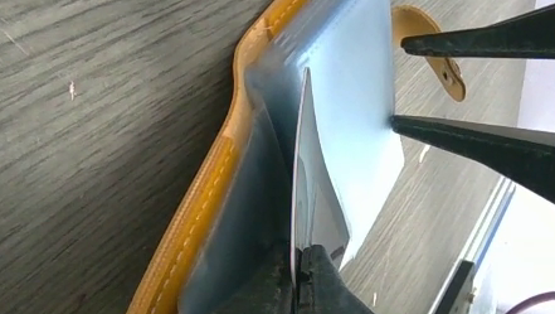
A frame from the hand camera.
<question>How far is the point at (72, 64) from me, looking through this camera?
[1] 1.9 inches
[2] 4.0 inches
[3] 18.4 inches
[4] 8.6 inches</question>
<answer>2</answer>
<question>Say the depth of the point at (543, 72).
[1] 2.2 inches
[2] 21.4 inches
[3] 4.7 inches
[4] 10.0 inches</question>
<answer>2</answer>
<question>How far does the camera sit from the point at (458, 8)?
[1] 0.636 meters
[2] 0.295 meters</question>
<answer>2</answer>
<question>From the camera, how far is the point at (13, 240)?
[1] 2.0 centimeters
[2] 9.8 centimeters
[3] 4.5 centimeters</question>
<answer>2</answer>
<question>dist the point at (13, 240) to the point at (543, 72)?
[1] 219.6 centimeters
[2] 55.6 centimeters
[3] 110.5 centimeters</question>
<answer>2</answer>
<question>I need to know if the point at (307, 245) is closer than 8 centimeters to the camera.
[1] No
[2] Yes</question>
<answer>1</answer>
